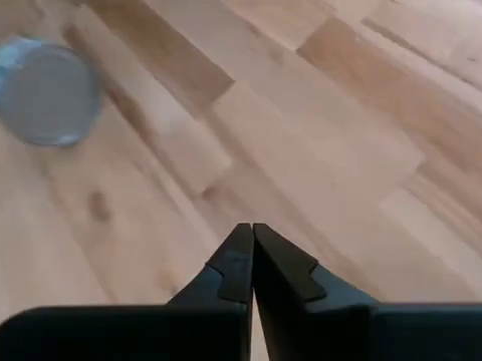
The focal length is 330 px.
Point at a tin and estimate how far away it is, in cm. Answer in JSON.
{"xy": [42, 91], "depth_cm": 26.5}
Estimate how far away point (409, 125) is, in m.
0.196
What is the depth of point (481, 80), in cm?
18.7
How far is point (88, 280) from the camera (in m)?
0.253
